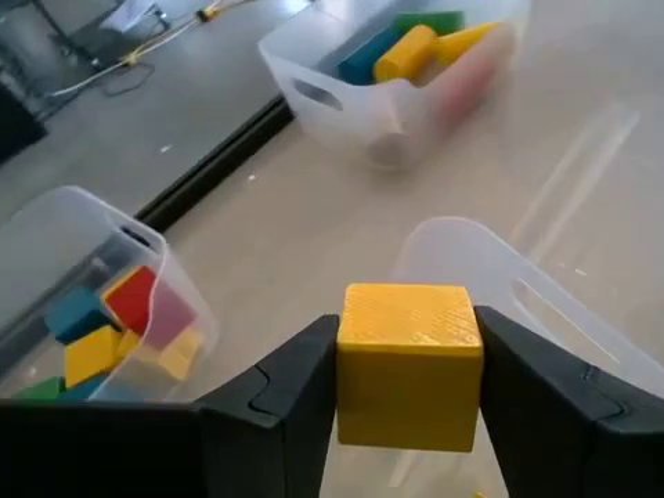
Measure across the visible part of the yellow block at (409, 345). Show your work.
Actual span ≈ 3.5 cm
Endpoints: (406, 448), (412, 284)
Span in the image = √((412 − 406)² + (448 − 284)²) = 164 px
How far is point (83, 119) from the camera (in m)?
2.345
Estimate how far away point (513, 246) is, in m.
0.283
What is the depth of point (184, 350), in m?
0.267
